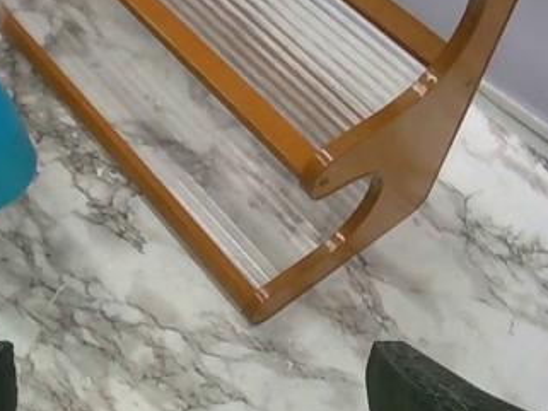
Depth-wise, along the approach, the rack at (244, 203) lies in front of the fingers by 33 cm.
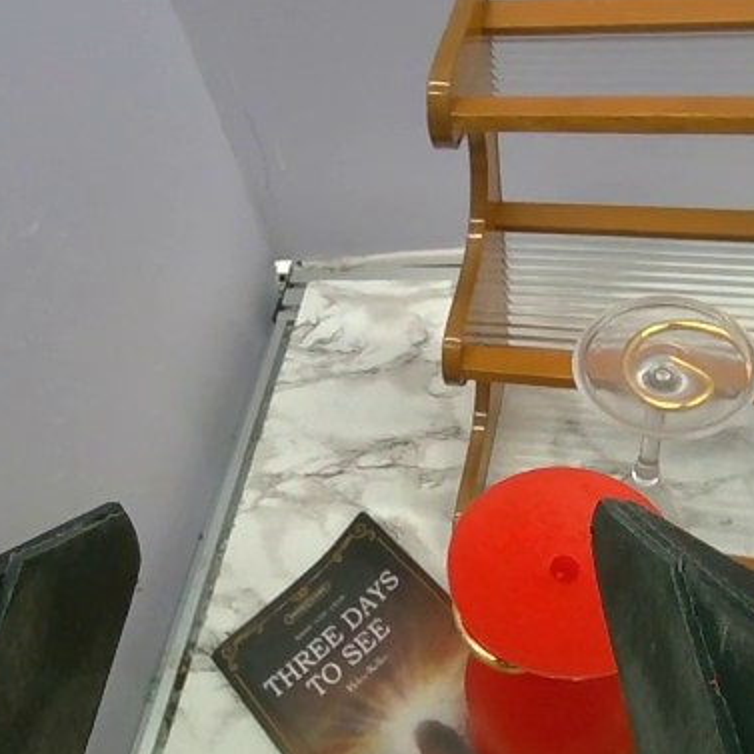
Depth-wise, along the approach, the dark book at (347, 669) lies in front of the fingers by 12 cm.
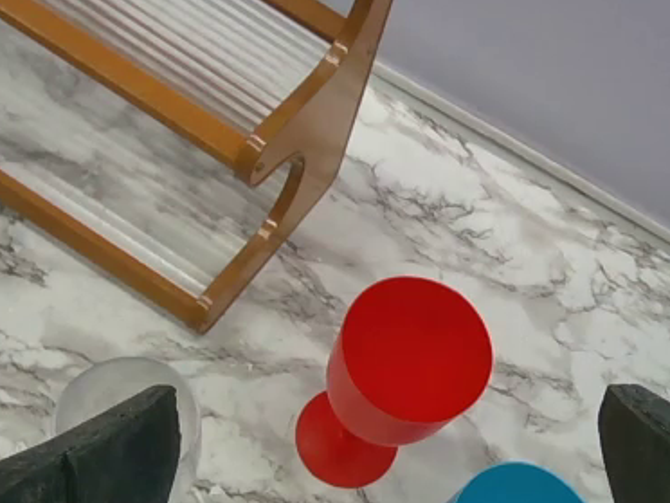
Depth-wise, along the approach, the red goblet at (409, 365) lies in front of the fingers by 13 cm.
